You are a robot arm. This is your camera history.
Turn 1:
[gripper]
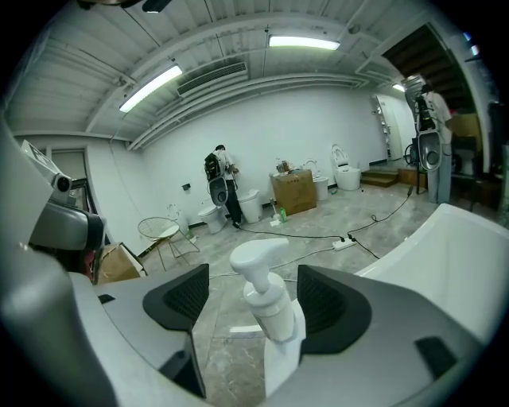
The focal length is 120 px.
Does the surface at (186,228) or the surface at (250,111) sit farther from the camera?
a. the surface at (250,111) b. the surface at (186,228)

b.

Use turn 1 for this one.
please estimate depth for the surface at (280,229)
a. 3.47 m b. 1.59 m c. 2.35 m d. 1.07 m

b.

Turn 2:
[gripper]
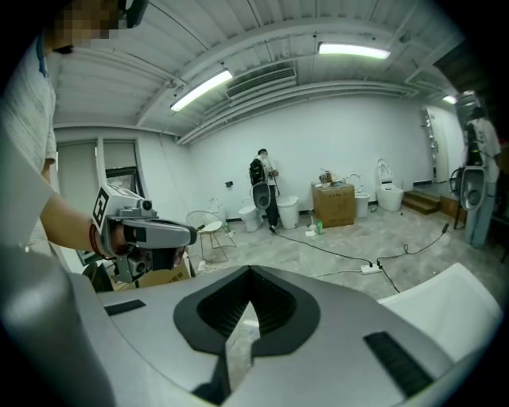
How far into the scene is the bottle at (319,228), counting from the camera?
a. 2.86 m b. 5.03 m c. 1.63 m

c.

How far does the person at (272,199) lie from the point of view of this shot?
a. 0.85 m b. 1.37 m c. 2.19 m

c.

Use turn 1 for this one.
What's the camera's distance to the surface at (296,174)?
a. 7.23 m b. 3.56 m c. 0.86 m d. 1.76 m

d.

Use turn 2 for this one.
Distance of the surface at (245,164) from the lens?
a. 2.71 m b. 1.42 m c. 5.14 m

a.

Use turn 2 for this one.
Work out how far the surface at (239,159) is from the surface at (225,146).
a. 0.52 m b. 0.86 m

a.

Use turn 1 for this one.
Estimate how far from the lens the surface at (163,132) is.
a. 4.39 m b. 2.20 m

b.

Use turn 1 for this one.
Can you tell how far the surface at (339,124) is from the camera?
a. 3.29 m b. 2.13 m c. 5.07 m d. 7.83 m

b.

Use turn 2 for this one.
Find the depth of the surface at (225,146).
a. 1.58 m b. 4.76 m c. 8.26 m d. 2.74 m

d.

